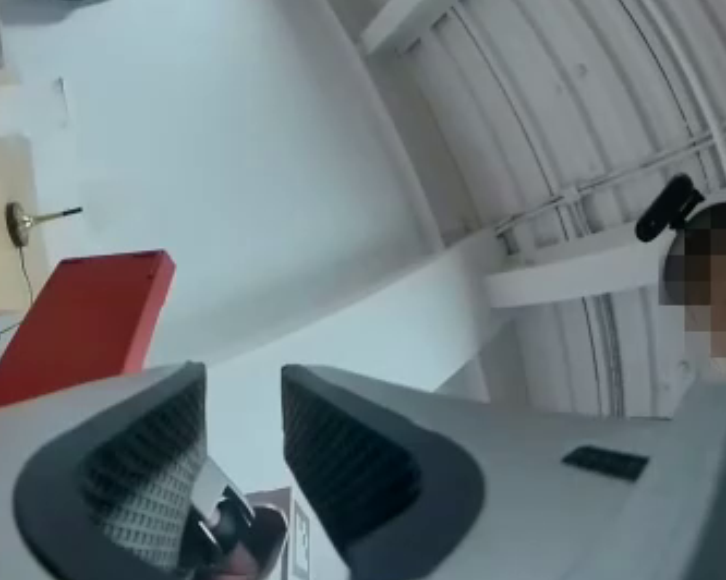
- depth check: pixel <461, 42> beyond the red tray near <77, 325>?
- yes
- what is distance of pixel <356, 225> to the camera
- around 1.85 metres
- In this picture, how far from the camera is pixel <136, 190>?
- around 1.14 metres
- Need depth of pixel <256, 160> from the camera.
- around 1.50 metres
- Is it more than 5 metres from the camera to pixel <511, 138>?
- no
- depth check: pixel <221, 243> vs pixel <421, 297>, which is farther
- pixel <421, 297>
